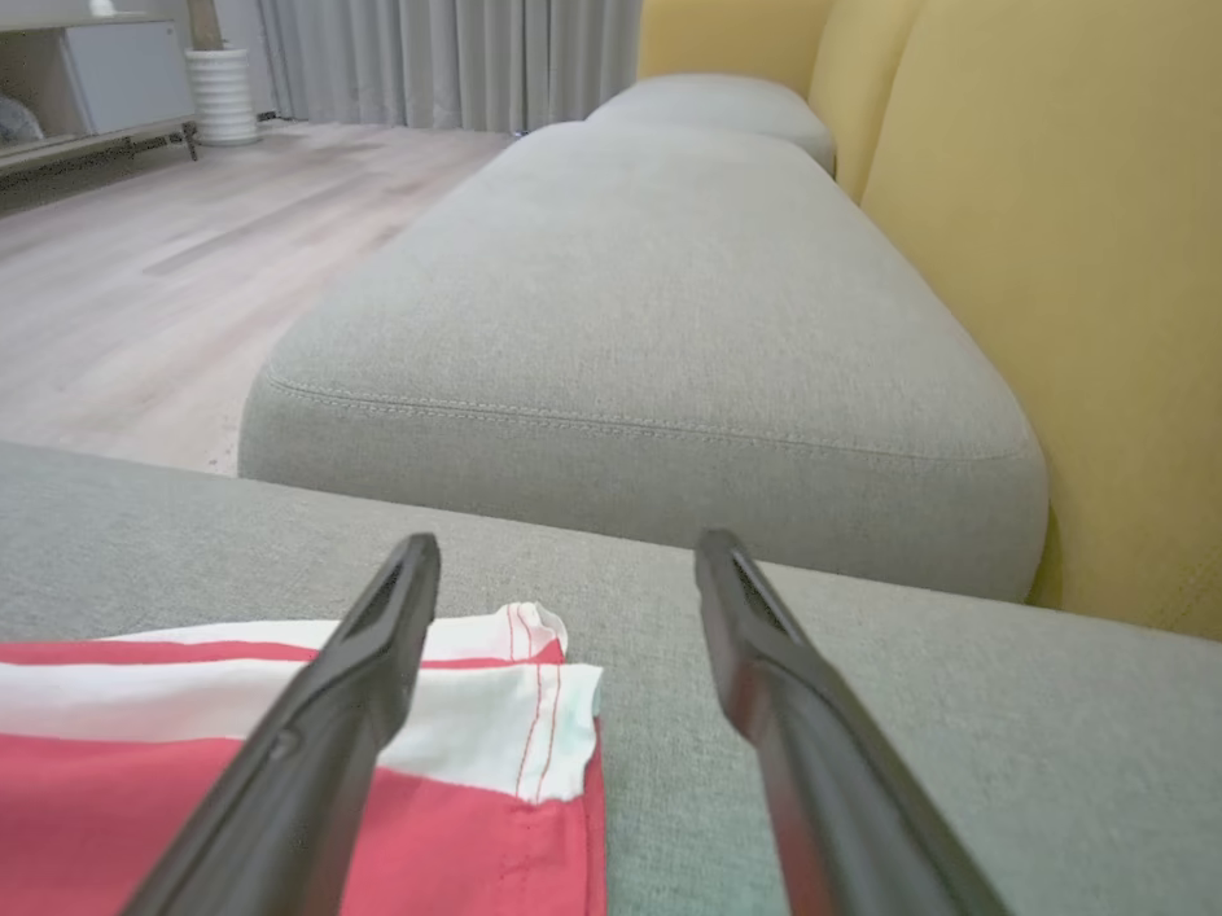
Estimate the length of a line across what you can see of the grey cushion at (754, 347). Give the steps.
Real size ≈ 51.3 cm
Endpoints: (340, 281), (1007, 388)
Size in the image = √((1007 - 340)² + (388 - 281)²) = 676 px
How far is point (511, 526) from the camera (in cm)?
26.7
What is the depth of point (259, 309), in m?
1.38
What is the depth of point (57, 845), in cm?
14.1
